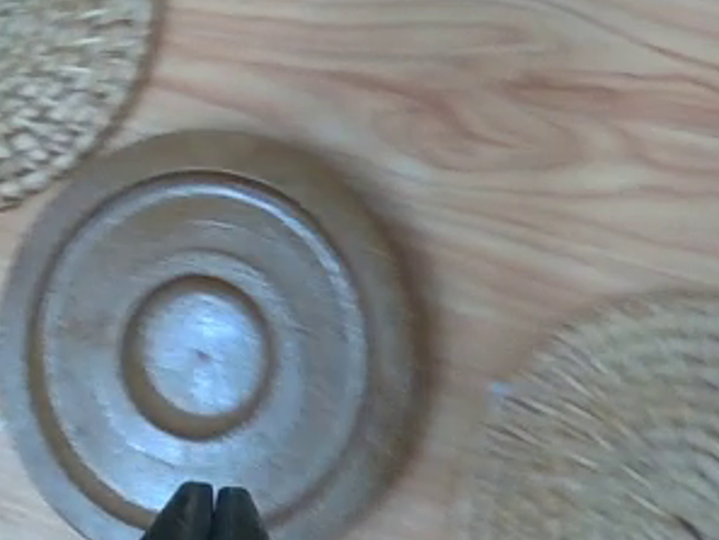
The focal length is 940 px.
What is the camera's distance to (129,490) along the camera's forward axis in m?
0.238

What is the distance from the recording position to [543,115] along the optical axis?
8.82 inches

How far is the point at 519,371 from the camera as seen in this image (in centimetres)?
22.3

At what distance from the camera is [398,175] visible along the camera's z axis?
23.0 centimetres

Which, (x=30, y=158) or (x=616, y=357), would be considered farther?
(x=30, y=158)

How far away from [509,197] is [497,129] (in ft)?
0.052

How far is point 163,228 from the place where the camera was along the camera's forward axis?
0.239 metres

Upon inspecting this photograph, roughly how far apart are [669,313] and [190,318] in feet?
0.370

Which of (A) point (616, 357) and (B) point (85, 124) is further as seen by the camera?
(B) point (85, 124)

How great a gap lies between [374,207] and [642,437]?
81mm

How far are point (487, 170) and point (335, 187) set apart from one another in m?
0.035

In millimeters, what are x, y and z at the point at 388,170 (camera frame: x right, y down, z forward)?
(6, -23, 230)

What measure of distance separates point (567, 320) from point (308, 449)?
0.068 metres

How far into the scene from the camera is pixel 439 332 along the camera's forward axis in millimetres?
227

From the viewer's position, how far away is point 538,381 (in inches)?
8.74

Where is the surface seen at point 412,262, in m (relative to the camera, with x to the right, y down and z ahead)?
(0.012, -0.001, 0.228)

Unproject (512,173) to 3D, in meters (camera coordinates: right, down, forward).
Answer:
(0.034, -0.022, 0.225)

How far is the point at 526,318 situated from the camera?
8.78 inches

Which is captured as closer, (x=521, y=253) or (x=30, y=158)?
(x=521, y=253)

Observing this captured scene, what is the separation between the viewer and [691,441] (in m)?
0.216

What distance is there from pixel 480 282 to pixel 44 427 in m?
0.120
